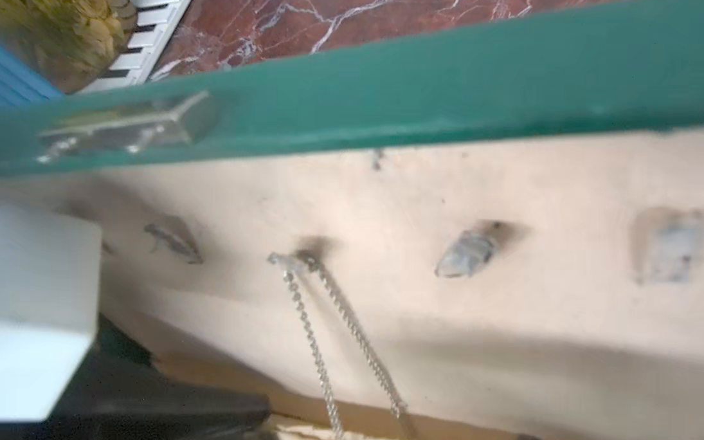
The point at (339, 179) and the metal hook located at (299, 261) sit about 3.2 centimetres from each other.
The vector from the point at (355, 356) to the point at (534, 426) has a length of 5.9 centimetres.
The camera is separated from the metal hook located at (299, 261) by 11.2 centimetres.
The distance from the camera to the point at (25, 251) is 8.7 centimetres.
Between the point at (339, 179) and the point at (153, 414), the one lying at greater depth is the point at (153, 414).
